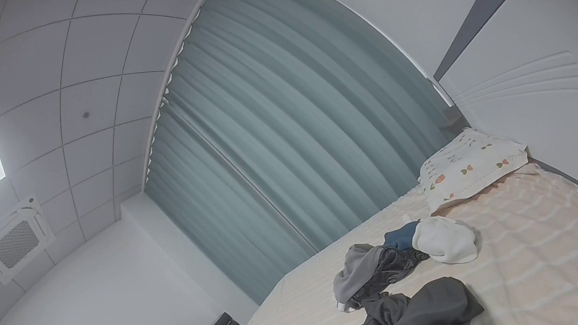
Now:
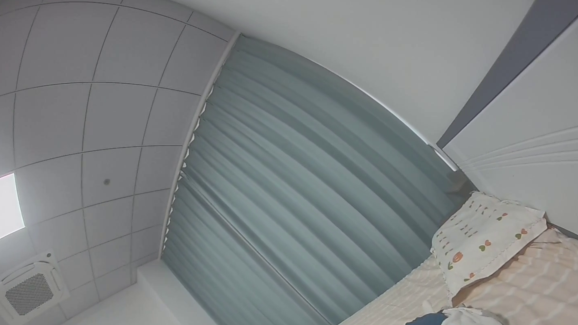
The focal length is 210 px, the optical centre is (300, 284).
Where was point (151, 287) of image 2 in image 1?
[136, 221]
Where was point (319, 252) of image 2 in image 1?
[308, 177]
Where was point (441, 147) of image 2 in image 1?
[438, 80]
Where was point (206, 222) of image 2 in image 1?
[191, 149]
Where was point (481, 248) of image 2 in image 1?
[463, 172]
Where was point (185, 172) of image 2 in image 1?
[168, 98]
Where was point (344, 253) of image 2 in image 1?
[333, 179]
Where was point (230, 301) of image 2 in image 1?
[217, 230]
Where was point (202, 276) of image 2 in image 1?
[187, 205]
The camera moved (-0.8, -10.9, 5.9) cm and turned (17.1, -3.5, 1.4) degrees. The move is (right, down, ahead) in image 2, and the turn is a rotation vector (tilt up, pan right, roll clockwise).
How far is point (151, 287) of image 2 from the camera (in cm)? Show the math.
Match in image 1: (136, 221)
Lens distortion: too large to triangulate
Depth ≈ 289.5 cm
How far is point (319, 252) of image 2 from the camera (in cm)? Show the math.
Match in image 1: (308, 177)
Lens distortion: too large to triangulate
Depth ≈ 189.6 cm
